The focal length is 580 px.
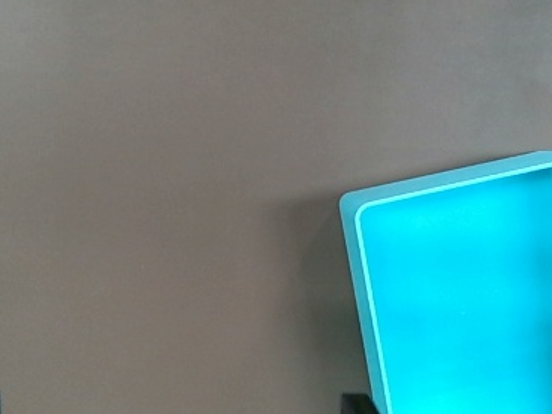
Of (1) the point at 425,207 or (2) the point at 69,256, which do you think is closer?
(2) the point at 69,256

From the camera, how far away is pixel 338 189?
599 mm

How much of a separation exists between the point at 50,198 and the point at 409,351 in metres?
0.411

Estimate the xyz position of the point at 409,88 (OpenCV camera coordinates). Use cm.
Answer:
(13.0, -11.8, 58.8)

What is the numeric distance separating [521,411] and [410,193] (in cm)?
32.4

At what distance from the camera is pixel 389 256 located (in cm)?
61.8

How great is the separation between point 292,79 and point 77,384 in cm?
39.0

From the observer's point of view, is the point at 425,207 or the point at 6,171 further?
the point at 425,207

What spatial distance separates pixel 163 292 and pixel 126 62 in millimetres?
236

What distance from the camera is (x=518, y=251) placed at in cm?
63.6

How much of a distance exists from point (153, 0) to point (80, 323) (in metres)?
0.335

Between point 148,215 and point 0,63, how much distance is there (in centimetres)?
20.6

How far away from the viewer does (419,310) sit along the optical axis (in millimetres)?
634

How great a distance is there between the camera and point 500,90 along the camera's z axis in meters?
0.601

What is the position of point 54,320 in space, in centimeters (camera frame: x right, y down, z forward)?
(-23.1, 11.9, 58.5)

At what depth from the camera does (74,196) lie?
563 mm

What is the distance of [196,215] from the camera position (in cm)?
58.4

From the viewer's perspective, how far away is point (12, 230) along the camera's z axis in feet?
1.841

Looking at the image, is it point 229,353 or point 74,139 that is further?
point 229,353

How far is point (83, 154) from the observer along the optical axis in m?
0.556

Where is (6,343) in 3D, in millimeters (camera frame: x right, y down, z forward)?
(-283, 143, 583)
